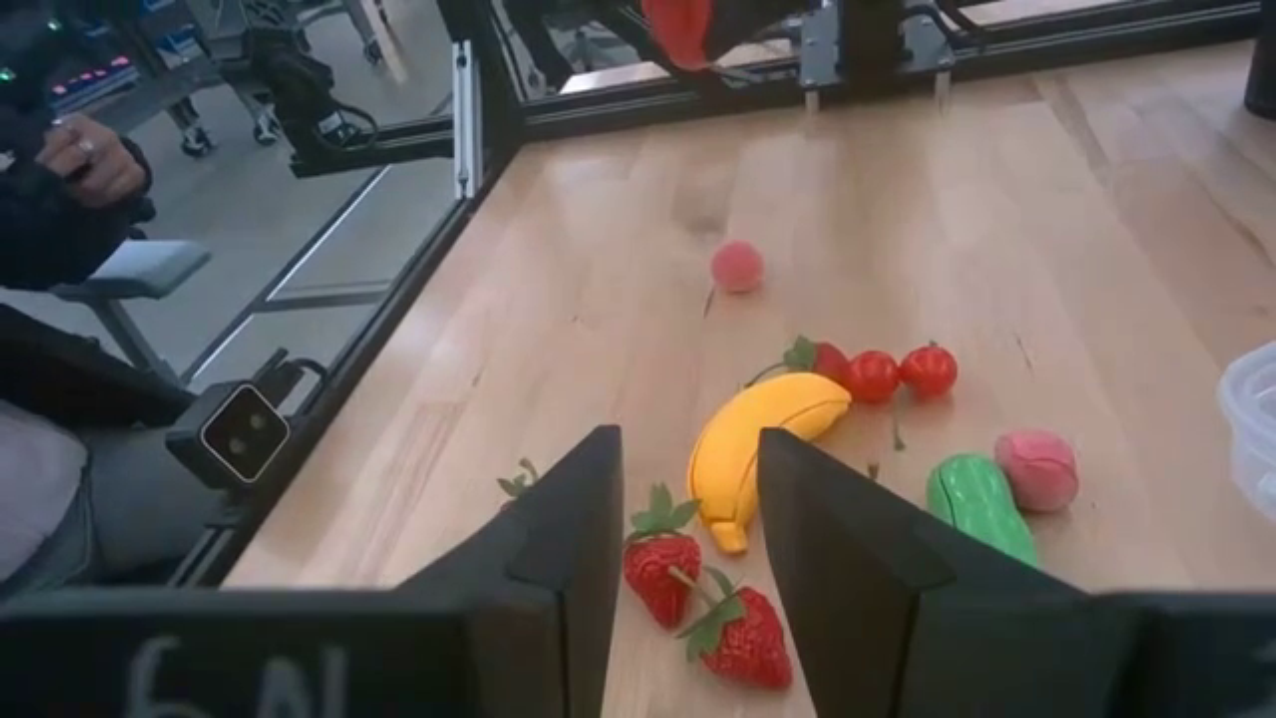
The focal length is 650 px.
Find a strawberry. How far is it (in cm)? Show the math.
Pixel: (732, 637)
Edges: (723, 675), (762, 596)
Size in the image = √((762 - 723)² + (675 - 596)²) = 88 px
True size ≈ 3.1 cm
Distance from the camera = focal length × true size / size in the image = 650 × 3.1 / 88 = 22.9 cm
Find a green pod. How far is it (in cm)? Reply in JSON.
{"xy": [967, 487], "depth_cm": 25.0}
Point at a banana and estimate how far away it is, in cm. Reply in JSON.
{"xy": [794, 401], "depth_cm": 30.0}
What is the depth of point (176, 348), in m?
2.289
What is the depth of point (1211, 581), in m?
0.229
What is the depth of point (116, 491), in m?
0.700
